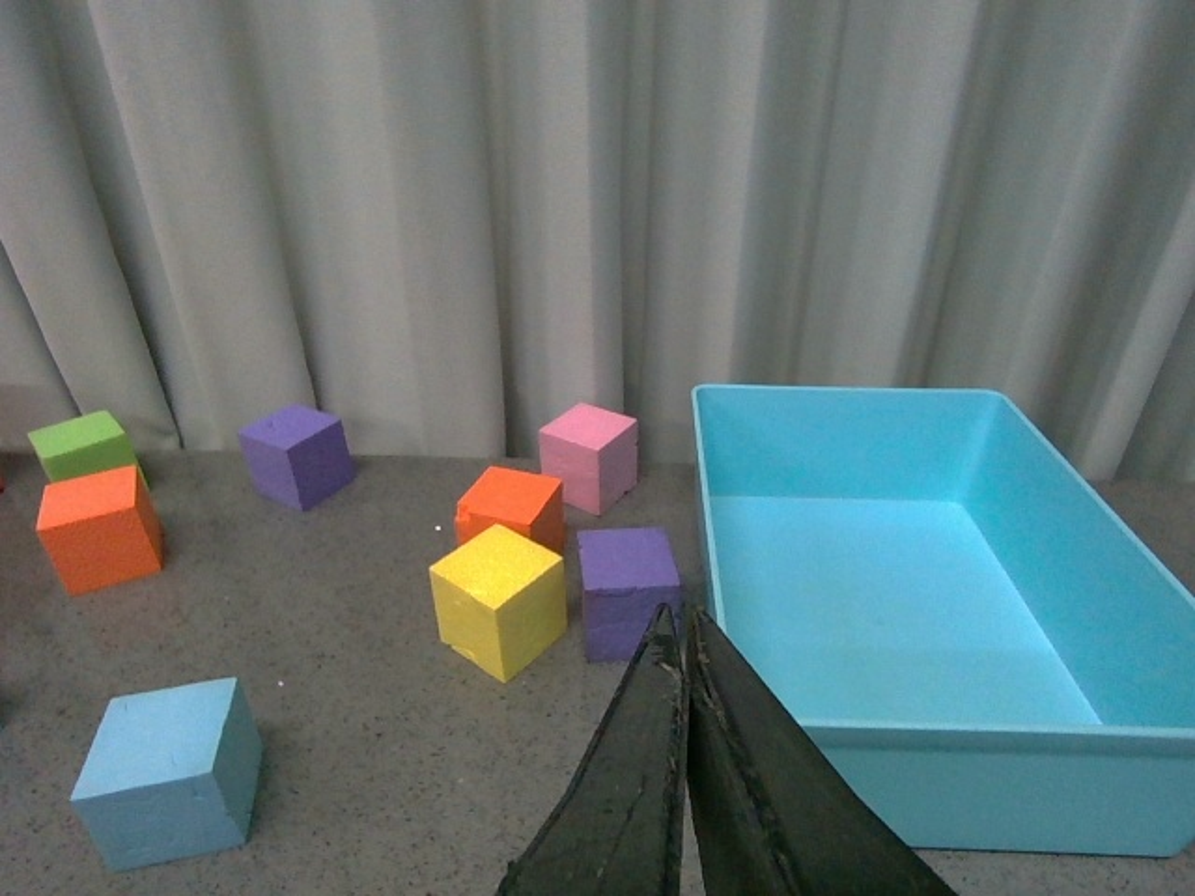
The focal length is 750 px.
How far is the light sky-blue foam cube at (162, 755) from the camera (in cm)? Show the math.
True size ~ 8.1 cm
Edges: (151, 691), (181, 858)
Apparent size = sqrt((181 - 151)**2 + (858 - 691)**2) = 170 px
Depth = focal length * true size / apparent size = 750 * 8.1 / 170 = 35.7 cm
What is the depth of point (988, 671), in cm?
45.8
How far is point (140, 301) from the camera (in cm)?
64.8
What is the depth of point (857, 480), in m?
0.616
